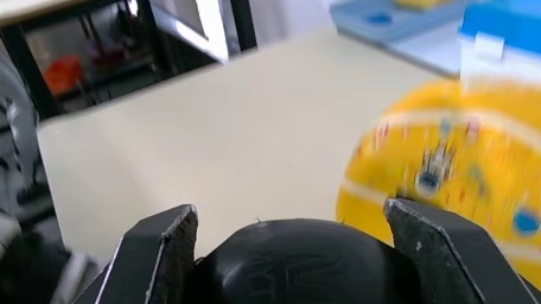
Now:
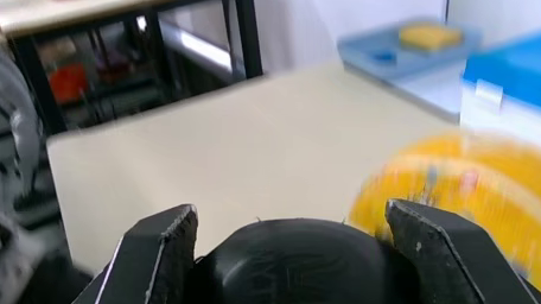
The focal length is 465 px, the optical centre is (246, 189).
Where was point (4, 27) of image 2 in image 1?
out of view
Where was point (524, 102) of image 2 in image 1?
[528, 51]
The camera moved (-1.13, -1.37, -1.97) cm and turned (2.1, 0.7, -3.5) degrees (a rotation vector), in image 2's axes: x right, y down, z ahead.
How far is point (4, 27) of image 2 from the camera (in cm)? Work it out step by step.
In image 1: out of view, so can't triangulate
Depth ≈ 125.9 cm
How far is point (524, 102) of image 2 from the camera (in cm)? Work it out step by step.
In image 1: (528, 51)
Lens distortion: too large to triangulate
Depth ≈ 53.0 cm
